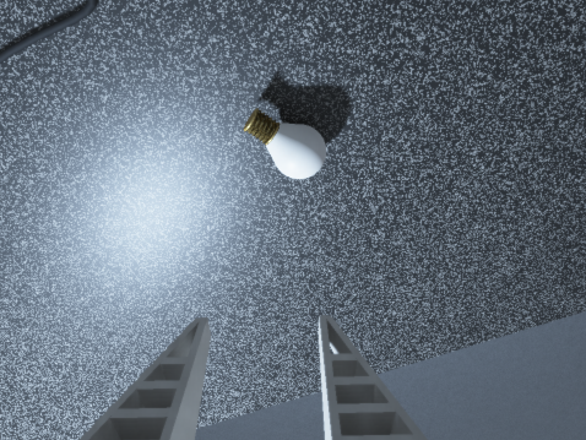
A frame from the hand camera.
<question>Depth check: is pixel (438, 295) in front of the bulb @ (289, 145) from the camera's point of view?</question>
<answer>no</answer>
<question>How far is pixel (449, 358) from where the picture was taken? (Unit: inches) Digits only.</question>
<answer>78.8</answer>
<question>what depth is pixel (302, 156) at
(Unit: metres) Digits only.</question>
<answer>0.233</answer>
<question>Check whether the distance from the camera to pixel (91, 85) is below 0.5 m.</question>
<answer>yes</answer>
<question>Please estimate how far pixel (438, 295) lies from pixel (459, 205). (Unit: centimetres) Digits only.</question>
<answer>10.6</answer>
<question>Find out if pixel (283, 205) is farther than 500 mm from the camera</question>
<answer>no</answer>
